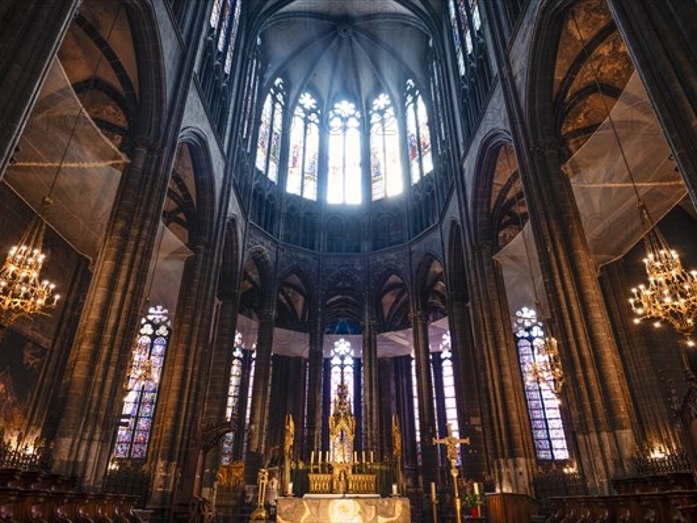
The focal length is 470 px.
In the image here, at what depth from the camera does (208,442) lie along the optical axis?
15866mm

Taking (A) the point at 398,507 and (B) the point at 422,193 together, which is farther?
(B) the point at 422,193

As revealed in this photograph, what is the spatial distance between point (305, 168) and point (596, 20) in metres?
18.8

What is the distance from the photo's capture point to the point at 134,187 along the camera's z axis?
12.3 metres

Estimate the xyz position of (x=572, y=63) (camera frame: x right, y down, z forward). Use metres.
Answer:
(6.83, -6.01, 14.46)

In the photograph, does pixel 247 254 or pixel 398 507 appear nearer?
pixel 398 507

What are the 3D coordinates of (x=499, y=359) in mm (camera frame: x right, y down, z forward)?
(5155, 3340, 16224)

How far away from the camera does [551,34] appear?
13.0 metres

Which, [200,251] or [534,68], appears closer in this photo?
[534,68]

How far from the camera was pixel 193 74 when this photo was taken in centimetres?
1561

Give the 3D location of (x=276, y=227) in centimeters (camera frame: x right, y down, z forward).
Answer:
(-399, -185, 2613)

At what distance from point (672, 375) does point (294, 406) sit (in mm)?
20047

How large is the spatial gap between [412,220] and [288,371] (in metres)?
12.6

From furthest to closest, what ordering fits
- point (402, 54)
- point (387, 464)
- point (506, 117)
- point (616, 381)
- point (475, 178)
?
1. point (402, 54)
2. point (475, 178)
3. point (506, 117)
4. point (387, 464)
5. point (616, 381)

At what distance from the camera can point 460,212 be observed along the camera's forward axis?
19673 mm

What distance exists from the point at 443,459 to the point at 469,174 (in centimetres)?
1549

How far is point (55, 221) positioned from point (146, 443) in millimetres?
11992

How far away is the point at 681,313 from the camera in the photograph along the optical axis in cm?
1010

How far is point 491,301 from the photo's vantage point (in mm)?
17099

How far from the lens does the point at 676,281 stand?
402 inches

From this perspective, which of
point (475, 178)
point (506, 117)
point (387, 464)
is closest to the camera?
point (387, 464)

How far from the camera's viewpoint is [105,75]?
1512 centimetres

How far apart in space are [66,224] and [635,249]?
20.7m
